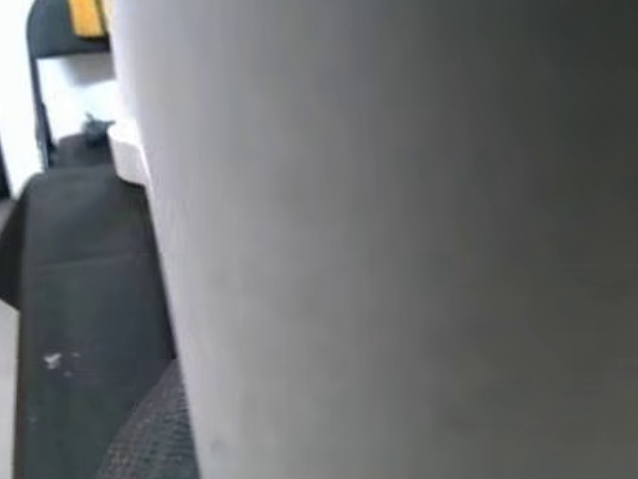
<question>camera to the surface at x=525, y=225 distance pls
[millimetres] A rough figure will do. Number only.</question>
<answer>44</answer>
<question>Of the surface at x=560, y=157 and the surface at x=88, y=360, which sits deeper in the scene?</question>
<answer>surface at x=88, y=360</answer>
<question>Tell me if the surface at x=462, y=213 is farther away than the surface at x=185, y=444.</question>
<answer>No</answer>
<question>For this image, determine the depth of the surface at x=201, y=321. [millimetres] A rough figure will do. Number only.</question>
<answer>58</answer>
